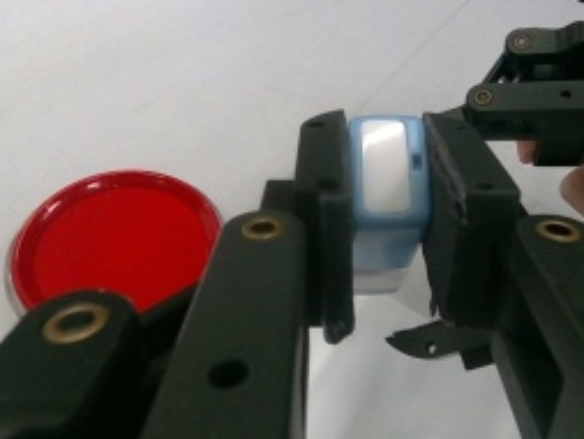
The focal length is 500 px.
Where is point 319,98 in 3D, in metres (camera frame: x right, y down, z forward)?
(0.017, -0.070, 0.286)

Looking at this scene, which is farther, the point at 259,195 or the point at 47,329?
the point at 259,195

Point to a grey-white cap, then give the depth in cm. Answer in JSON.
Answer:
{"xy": [388, 176], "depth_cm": 10.2}

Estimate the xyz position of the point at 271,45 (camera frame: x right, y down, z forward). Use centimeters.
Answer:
(-1.2, -10.8, 31.0)

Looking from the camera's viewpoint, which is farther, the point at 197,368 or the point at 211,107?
the point at 211,107

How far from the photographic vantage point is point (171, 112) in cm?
26.7

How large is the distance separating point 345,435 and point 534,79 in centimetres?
13.8

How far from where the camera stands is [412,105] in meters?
0.291

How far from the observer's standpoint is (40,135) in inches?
9.79

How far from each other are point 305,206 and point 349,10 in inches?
11.69

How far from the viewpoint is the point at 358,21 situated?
0.337 m

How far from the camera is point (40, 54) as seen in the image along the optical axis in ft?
0.923

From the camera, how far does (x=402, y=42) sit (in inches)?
12.90

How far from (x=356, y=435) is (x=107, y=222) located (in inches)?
4.96

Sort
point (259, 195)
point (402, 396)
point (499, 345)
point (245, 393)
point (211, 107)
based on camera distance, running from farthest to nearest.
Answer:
point (211, 107) > point (259, 195) > point (402, 396) > point (499, 345) > point (245, 393)

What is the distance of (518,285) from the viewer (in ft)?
0.248

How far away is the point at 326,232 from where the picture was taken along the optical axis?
87 millimetres

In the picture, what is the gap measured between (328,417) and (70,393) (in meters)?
0.144
